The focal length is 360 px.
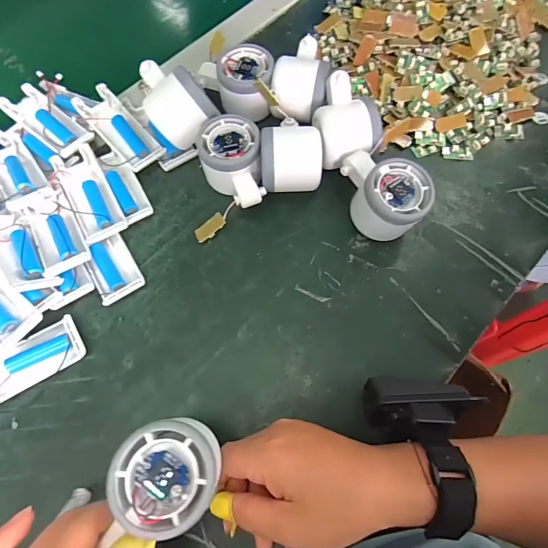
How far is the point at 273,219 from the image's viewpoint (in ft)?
1.173

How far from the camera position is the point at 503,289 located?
32.3 cm

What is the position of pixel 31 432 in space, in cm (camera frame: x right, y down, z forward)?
(-19.4, 12.7, 29.0)

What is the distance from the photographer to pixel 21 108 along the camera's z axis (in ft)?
1.243

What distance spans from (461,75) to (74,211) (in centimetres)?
42.4

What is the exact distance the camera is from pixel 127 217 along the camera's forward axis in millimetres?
347

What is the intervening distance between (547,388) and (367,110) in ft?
3.457

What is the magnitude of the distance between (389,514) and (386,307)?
0.159 m

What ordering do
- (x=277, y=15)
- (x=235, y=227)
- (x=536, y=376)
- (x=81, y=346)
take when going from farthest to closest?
(x=536, y=376) > (x=277, y=15) > (x=235, y=227) > (x=81, y=346)

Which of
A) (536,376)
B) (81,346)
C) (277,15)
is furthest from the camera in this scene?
(536,376)

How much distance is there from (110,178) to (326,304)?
0.801ft

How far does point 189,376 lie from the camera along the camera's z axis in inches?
12.00

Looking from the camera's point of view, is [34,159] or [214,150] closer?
[214,150]

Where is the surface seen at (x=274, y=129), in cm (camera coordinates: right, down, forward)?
(0.1, -13.0, 32.6)

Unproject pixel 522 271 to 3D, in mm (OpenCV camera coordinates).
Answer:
(224, -2, 326)

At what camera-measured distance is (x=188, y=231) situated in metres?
0.355

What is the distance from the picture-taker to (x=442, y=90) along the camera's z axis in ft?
1.264

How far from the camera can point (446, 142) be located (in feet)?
1.247

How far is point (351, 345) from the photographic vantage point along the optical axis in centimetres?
31.2

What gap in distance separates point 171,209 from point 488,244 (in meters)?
0.306

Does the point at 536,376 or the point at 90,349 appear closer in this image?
the point at 90,349

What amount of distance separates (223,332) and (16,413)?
18.0 centimetres
